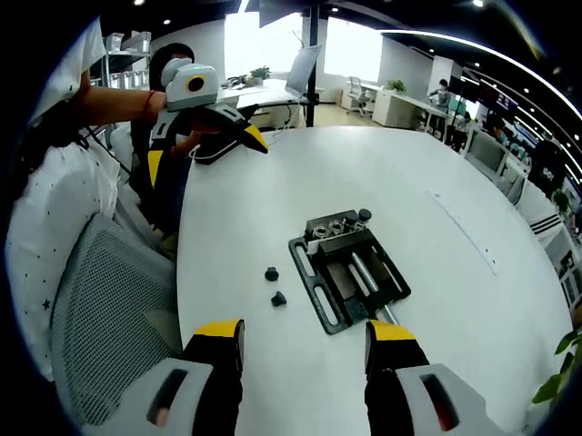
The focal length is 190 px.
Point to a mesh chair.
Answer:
[101, 318]

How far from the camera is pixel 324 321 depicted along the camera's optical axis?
0.21m

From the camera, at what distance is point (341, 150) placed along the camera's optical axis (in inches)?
20.98

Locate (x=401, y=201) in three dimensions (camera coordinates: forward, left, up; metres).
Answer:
(0.384, -0.225, 0.066)

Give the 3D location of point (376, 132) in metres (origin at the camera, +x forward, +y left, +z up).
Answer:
(0.698, -0.322, 0.420)

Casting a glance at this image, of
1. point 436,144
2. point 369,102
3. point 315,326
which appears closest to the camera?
point 315,326

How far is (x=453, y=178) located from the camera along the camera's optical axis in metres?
0.50

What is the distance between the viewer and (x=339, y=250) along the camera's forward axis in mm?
240

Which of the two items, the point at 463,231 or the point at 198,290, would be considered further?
the point at 463,231

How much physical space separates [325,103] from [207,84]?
16.219 feet

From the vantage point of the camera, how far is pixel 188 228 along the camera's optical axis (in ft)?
1.02

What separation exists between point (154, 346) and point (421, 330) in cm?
35.7

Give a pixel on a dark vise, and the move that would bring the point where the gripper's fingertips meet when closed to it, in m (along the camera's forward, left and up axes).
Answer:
(350, 269), offset (0.114, -0.061, 0.012)

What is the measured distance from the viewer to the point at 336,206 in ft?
1.18

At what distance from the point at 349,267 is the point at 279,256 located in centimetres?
10.3

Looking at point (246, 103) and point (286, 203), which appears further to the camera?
point (246, 103)

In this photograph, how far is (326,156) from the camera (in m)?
0.49

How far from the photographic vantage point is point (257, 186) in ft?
1.29

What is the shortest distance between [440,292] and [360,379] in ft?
0.61
